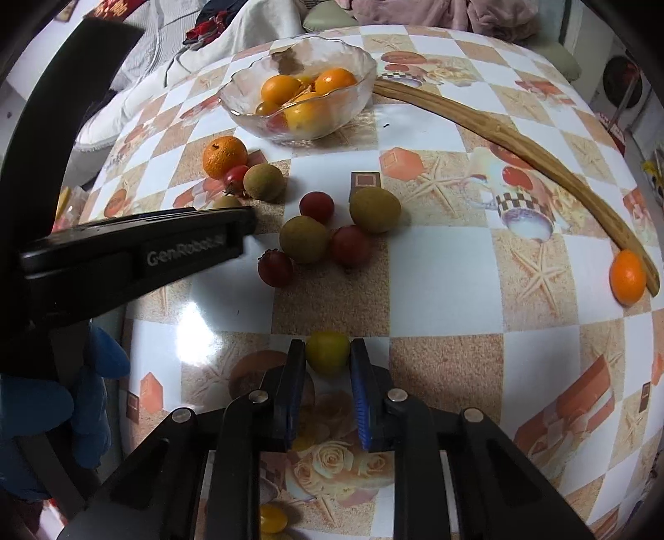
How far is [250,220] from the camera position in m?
0.15

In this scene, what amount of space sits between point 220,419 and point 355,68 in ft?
0.83

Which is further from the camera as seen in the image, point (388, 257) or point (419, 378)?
point (388, 257)

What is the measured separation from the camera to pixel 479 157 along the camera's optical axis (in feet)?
0.47

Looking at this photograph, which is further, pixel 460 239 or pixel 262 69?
pixel 262 69

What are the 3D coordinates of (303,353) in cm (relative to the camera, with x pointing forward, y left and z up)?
(11.0, 1.0, -3.1)

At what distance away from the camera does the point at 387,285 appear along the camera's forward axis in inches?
5.32

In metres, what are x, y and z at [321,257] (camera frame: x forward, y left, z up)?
(0.147, 0.002, 0.015)

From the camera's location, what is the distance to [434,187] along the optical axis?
5.72 inches

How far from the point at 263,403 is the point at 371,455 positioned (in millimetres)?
78

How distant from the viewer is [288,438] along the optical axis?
64 millimetres

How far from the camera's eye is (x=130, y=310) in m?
0.17

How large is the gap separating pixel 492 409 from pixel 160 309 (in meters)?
0.23

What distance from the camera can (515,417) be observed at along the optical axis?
9.8 centimetres

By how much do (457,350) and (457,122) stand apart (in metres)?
0.17

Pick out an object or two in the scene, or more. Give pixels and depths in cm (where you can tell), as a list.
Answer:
- long wooden stick [519,137]: 13.3 cm
- glass bowl [353,67]
- small orange fruit [628,277]
- yellow tomato [272,518]
- tangerine [224,156]: 16.0 cm
- yellow-green fruit [328,352]: 11.6 cm

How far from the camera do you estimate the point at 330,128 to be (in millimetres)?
155

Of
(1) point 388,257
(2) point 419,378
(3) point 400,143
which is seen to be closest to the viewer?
(2) point 419,378
